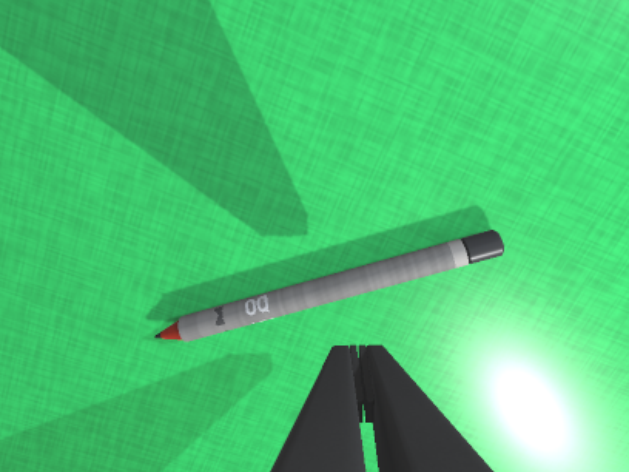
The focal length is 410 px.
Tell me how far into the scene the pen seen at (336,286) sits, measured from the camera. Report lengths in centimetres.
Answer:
14 centimetres
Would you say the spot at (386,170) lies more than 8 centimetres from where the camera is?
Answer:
yes
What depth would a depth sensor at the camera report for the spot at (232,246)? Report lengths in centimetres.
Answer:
15 centimetres
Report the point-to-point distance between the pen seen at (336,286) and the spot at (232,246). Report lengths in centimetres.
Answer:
4 centimetres
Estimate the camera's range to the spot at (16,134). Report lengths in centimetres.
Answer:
13 centimetres
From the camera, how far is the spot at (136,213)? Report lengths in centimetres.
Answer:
14 centimetres
